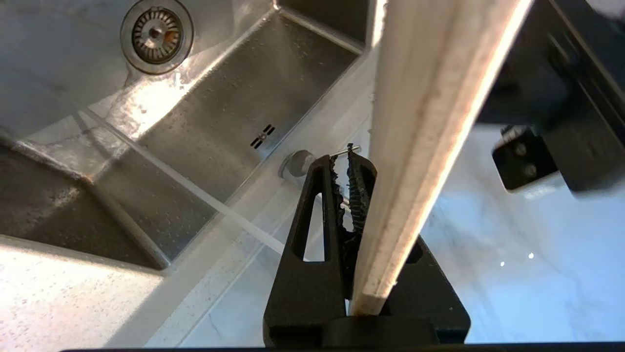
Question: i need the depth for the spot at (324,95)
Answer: approximately 55.1 cm

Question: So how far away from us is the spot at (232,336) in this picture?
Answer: approximately 51.8 cm

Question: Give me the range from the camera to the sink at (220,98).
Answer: approximately 54.8 cm

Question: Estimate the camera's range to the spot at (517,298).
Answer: approximately 51.5 cm

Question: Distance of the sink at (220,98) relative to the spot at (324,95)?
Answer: approximately 18.3 cm

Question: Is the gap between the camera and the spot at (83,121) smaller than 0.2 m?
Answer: no

